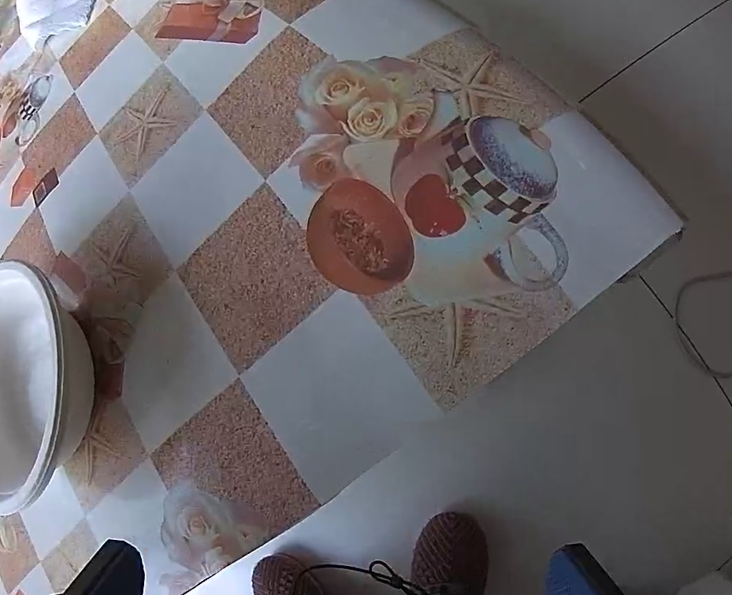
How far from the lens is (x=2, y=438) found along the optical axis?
0.224 meters

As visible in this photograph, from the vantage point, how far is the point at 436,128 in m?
0.207

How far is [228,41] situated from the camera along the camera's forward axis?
0.255 m

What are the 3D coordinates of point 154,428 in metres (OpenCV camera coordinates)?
(-0.106, 0.062, 0.221)

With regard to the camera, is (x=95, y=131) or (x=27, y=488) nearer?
(x=27, y=488)

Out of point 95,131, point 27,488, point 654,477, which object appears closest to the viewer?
point 27,488

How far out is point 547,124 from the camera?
196mm

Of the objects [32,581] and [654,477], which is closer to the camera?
[32,581]

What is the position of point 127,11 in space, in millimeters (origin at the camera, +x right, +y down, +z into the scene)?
(-175, -233, 299)

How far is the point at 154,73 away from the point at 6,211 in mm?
154

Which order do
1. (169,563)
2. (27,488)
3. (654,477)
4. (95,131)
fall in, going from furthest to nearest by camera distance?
(654,477)
(95,131)
(169,563)
(27,488)

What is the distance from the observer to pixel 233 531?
199 mm

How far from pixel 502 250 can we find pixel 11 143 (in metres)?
0.378

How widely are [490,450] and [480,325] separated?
0.791ft

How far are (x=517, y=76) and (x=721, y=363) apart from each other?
0.338 metres

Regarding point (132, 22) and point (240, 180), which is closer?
point (240, 180)

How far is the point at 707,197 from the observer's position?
1.307ft

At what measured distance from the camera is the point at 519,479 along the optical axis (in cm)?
38.0

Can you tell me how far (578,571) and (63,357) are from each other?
206 mm

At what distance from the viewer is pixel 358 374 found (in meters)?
0.199

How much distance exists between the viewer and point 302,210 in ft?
0.721

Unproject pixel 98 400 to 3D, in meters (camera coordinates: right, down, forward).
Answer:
(-0.146, 0.051, 0.233)

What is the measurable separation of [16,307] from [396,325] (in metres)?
0.209
